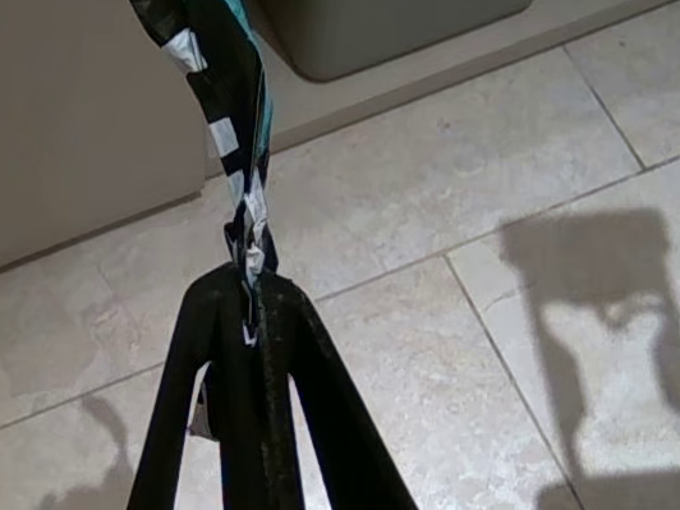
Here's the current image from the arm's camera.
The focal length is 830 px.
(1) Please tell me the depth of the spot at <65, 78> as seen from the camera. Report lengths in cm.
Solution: 49.0
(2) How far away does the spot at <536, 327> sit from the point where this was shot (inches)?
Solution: 28.1
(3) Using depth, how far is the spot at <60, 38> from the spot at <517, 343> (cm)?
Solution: 43.2
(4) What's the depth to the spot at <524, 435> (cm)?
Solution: 67.7
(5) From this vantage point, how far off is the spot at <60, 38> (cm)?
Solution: 45.9
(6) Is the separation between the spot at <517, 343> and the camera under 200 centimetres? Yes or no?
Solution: yes
